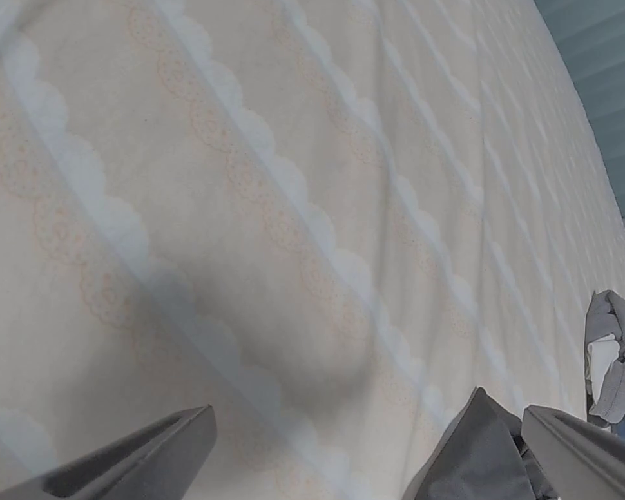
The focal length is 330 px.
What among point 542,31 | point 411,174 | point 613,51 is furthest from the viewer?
point 613,51

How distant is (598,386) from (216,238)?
570mm

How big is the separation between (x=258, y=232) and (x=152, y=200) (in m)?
0.05

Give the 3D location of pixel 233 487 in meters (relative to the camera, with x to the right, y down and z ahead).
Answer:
(-0.035, 0.097, 0.121)

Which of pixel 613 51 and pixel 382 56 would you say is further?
pixel 613 51

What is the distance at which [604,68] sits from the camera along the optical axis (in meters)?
0.90

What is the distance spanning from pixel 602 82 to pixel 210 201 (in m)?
1.56

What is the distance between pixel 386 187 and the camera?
20.3 centimetres

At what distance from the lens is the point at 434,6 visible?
0.29 metres

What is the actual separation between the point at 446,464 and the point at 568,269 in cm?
38.1

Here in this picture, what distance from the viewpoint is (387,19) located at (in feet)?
0.78

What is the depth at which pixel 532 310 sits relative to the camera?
303 mm

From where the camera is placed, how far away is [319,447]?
0.15 meters

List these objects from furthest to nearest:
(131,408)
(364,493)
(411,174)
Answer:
(411,174) → (364,493) → (131,408)

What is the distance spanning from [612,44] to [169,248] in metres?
1.57

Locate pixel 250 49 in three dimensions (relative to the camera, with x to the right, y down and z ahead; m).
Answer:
(-0.036, -0.107, 0.164)

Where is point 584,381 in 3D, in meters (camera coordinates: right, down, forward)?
(0.413, 0.207, 0.391)

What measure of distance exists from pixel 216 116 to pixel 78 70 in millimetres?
63

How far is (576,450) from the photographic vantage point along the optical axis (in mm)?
55

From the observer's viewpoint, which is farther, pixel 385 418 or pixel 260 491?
pixel 385 418

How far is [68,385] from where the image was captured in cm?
9.8

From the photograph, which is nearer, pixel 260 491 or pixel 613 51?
pixel 260 491

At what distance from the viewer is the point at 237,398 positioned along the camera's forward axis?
132mm
